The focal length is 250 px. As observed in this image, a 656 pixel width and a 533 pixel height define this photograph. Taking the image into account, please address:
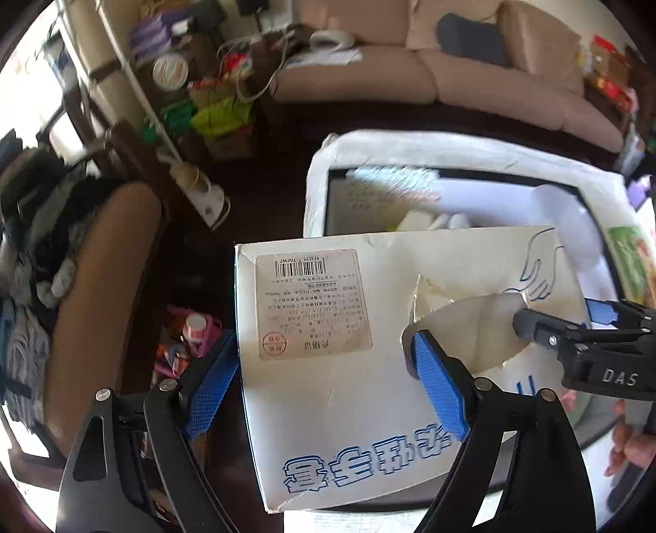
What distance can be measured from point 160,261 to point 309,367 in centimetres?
61.6

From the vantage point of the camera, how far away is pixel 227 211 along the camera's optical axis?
0.963 m

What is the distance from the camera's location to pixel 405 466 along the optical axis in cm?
9.1

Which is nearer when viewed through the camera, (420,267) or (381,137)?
(420,267)

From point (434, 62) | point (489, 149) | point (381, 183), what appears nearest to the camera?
point (381, 183)

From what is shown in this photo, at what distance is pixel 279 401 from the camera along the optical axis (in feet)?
0.332

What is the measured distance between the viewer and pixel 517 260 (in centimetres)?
13.8

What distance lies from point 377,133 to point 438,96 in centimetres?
54.8

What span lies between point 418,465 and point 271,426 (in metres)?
0.077

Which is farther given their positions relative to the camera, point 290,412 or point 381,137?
point 381,137

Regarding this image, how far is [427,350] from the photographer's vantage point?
95mm

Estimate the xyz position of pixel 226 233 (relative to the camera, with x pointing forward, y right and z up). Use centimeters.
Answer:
(90.6, -38.0, 11.8)

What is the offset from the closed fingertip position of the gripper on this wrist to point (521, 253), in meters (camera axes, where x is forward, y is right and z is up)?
(0.009, 0.139, 0.042)

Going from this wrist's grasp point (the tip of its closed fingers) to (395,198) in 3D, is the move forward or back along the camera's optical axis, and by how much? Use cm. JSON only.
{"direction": "forward", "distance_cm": 12.9}

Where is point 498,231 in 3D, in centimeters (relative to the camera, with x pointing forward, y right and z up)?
(14.4, 11.9, 2.3)

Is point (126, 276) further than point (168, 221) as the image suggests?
No

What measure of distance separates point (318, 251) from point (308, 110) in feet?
2.949

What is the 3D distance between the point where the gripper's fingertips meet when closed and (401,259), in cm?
5.5

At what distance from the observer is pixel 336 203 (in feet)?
0.747

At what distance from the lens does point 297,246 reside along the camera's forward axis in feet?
0.420

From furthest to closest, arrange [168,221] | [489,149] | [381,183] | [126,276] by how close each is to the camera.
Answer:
[168,221] > [126,276] > [489,149] > [381,183]

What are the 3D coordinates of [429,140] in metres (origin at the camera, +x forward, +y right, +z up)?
(0.397, 0.190, 0.229)

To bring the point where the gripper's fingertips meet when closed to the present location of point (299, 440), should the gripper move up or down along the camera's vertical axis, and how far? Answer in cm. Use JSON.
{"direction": "down", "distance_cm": 4.6}

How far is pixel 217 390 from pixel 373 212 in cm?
24.2

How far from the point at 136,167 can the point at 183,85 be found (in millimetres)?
909

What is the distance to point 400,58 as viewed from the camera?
0.736 m

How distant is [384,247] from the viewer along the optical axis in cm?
13.2
